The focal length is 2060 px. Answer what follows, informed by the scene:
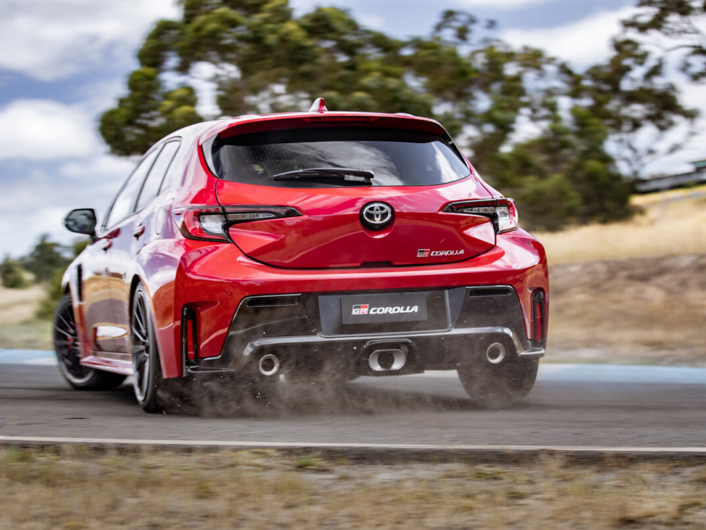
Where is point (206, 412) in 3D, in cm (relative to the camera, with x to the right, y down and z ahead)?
(-78, 78, 1098)

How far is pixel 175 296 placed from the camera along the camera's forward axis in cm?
980

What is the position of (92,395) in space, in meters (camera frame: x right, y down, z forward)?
(-1.81, 0.91, 14.34)

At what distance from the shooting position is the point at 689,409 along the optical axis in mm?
11525

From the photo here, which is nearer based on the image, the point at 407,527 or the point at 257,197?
the point at 407,527

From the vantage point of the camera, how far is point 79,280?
47.2ft

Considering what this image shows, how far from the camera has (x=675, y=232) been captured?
40.5 meters

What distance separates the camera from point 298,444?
27.9ft

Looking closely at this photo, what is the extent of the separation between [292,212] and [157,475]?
9.77 feet

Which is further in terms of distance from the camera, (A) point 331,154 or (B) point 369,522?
(A) point 331,154

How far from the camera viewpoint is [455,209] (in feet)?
34.1

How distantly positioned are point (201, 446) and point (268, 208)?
1.77m

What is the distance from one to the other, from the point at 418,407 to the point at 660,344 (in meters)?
10.5

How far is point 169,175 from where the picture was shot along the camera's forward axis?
11.0 m

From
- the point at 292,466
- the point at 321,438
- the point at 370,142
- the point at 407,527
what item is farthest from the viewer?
the point at 370,142

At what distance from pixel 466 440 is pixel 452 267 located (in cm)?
161

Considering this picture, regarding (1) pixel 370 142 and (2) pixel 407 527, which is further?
(1) pixel 370 142

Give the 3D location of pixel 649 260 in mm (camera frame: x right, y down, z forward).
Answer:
(4962, -72, 34525)

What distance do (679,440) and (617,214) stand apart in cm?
5797

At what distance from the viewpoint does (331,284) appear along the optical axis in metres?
9.83

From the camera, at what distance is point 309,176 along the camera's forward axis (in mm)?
10155

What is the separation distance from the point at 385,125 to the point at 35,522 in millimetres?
5395

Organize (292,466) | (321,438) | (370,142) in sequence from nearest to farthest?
(292,466)
(321,438)
(370,142)
